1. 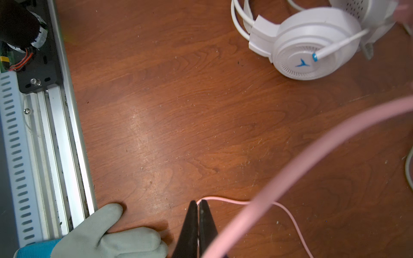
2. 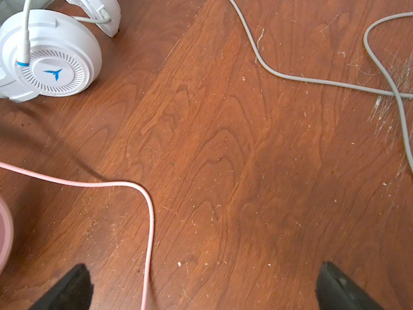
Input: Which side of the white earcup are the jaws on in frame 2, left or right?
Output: right
